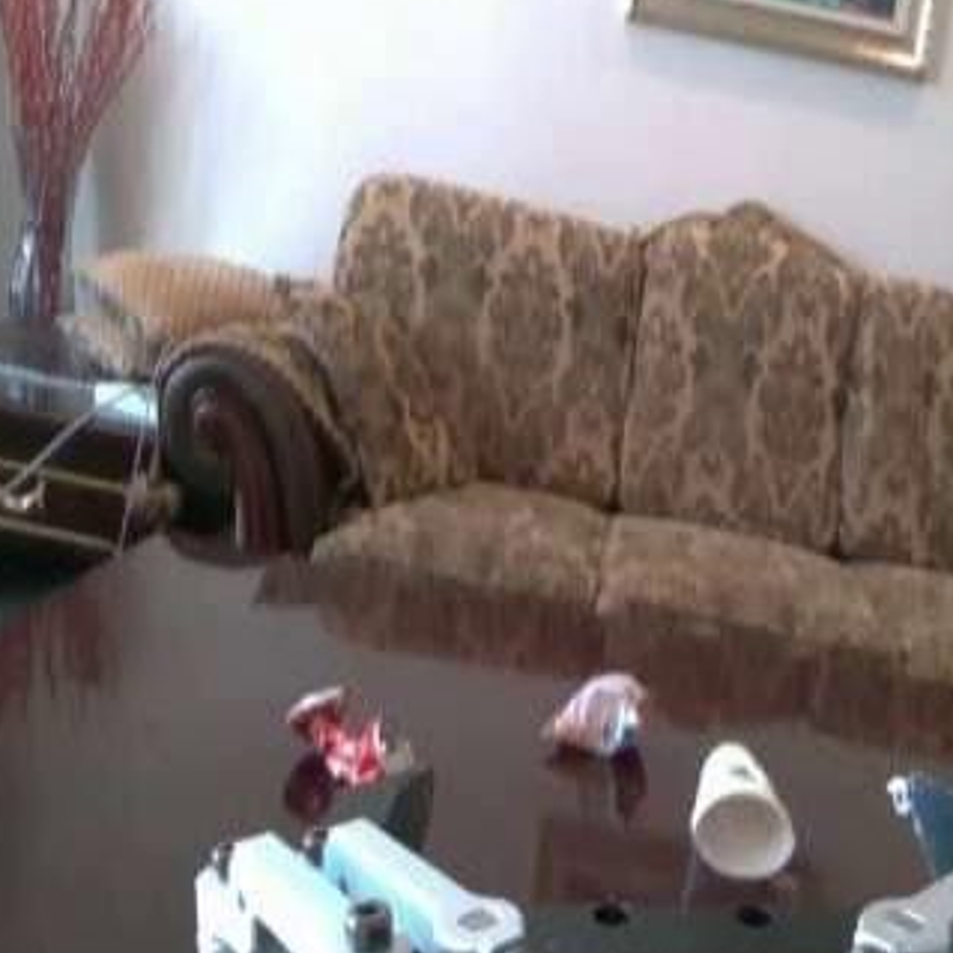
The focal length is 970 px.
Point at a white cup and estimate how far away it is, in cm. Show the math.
Pixel: (742, 832)
Edges: (693, 839), (774, 795)
Apparent span = √((774 − 693)² + (839 − 795)²) = 92 px
Actual span ≈ 7.6 cm
Depth = focal length × actual span ÷ apparent span = 970 × 7.6 ÷ 92 = 80.1 cm
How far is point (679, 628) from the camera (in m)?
1.43
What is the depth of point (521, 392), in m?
2.36
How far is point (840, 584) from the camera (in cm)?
204.4
